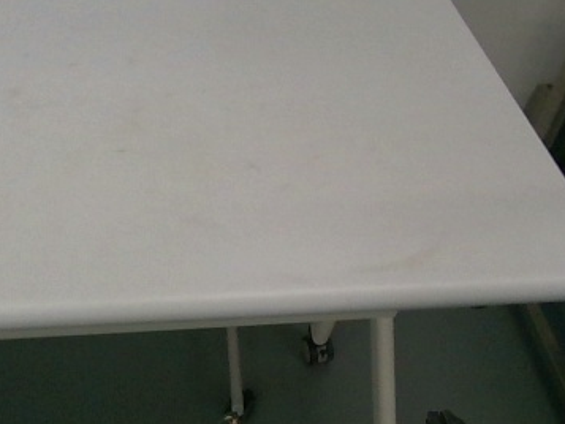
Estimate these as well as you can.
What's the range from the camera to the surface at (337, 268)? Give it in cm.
43.8 cm
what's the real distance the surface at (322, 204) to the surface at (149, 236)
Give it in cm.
12.9 cm
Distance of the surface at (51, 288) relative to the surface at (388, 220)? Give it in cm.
23.9 cm
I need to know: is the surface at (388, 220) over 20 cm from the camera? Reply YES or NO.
YES
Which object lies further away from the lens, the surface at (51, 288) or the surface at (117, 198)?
the surface at (117, 198)
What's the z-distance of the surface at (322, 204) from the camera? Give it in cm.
48.4 cm
